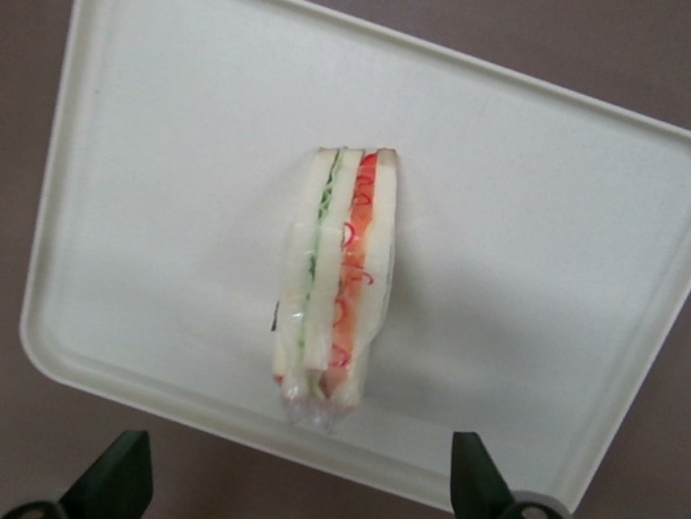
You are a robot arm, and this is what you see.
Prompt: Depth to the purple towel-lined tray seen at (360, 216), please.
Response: not in view

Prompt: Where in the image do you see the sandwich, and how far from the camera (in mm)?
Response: (337, 275), 232 mm

